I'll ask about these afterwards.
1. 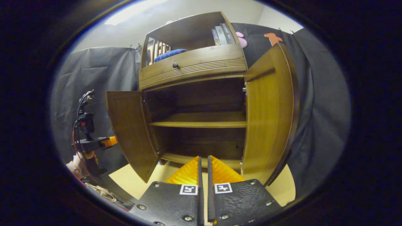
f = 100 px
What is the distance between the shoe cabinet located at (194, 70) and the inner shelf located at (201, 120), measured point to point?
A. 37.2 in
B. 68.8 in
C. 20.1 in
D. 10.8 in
D. 10.8 in
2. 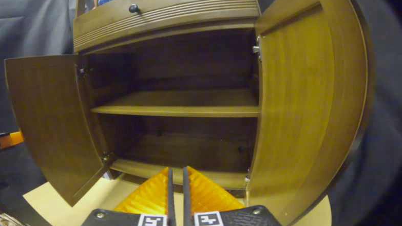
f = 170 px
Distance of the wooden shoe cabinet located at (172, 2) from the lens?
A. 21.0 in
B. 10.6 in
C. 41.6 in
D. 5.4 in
B. 10.6 in
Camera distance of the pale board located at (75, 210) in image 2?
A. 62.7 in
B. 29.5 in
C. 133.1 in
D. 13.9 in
D. 13.9 in
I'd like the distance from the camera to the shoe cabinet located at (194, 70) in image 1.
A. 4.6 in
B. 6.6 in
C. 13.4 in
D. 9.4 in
C. 13.4 in
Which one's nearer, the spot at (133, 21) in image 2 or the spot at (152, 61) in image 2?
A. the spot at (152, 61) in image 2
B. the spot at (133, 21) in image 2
B. the spot at (133, 21) in image 2
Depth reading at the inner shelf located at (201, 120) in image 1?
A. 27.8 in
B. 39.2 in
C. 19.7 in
C. 19.7 in
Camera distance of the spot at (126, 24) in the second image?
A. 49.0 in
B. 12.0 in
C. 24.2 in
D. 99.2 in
B. 12.0 in
